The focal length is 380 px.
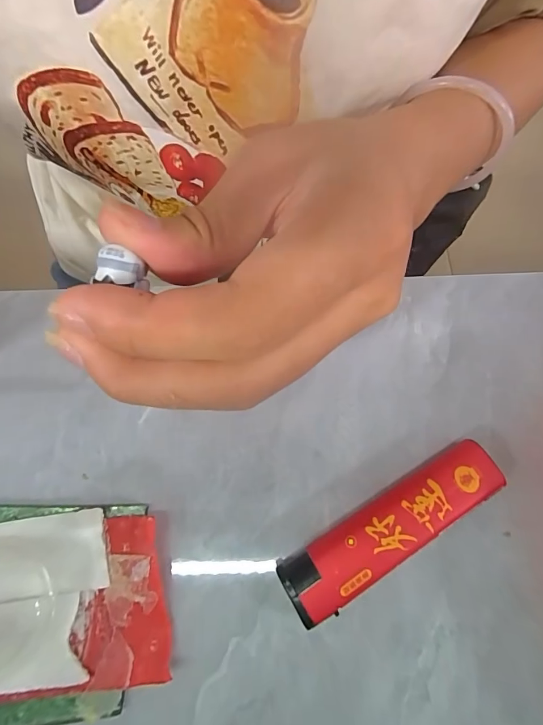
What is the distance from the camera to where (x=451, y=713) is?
0.111m

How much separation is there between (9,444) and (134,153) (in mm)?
144

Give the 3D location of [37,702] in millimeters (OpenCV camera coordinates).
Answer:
(-68, 99, 111)

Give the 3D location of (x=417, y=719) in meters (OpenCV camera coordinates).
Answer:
(0.043, 0.105, 0.111)

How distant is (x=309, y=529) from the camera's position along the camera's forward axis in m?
0.128

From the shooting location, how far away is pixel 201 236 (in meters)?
0.096

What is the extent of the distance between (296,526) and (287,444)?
0.027 meters

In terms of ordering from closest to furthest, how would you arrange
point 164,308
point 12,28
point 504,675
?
1. point 164,308
2. point 504,675
3. point 12,28

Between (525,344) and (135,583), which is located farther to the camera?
(525,344)

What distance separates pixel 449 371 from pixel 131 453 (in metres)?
0.122

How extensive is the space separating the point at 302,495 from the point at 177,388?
68 mm

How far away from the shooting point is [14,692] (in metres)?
0.111

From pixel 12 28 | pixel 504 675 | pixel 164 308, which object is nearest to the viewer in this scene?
pixel 164 308

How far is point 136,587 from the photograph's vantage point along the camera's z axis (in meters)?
0.119

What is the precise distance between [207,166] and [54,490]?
0.522 ft

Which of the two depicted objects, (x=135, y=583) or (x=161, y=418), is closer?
(x=135, y=583)

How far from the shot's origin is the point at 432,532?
11.7 cm

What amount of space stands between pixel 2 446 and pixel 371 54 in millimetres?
210

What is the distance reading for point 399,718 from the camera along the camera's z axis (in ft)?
0.364

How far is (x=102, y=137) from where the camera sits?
0.595ft

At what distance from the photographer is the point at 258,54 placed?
15.1cm

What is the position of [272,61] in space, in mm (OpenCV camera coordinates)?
(0, -121, 152)

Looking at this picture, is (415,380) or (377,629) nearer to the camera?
(377,629)
